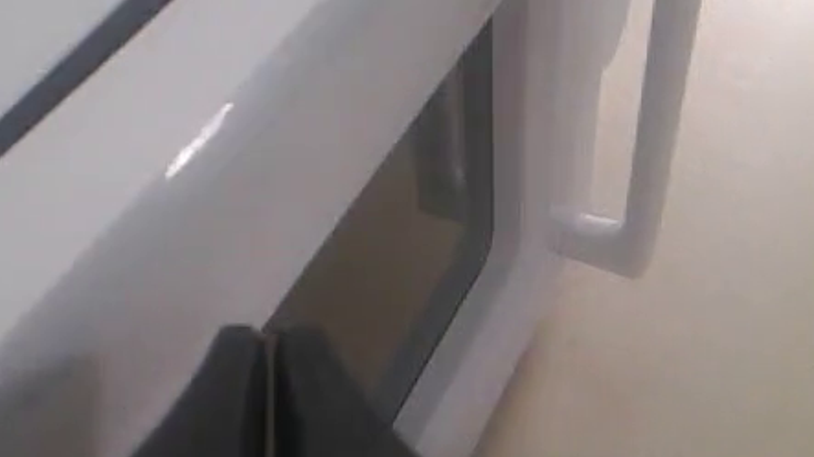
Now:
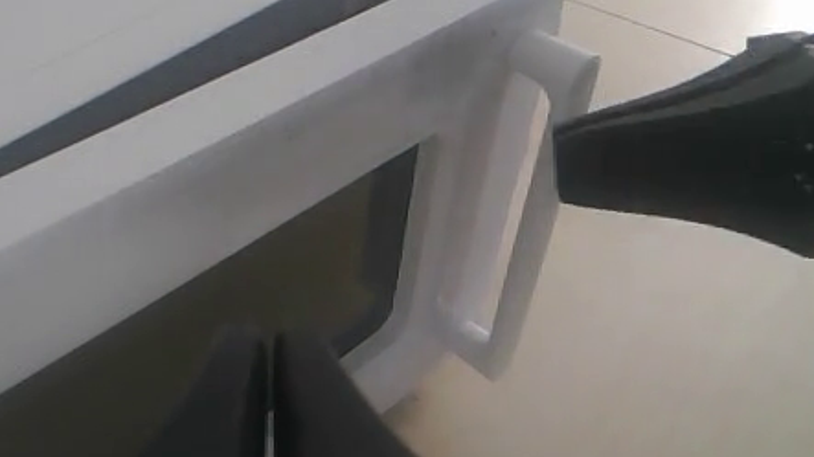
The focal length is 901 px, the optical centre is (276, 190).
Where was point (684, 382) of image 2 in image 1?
out of view
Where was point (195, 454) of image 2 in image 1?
on the gripper
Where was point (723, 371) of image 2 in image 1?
out of view
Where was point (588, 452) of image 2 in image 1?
out of view
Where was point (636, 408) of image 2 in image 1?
out of view
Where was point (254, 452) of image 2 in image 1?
on the gripper
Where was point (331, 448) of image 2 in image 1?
on the gripper
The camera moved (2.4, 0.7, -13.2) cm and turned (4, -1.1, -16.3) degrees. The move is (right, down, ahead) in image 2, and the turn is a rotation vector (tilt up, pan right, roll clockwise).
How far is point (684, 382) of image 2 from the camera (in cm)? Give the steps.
Same point in image 1: out of view, so can't triangulate
Depth ~ 47.5 cm
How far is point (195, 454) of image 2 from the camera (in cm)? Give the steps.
Same point in image 1: it moves with the camera, so can't triangulate
Depth ~ 8.1 cm
